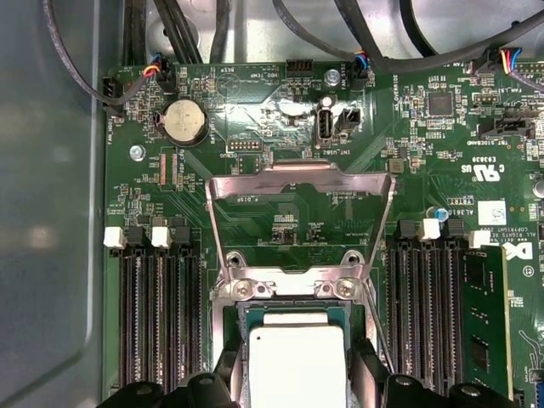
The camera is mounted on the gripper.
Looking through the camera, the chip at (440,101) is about 16 cm away.
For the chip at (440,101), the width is 1 cm.
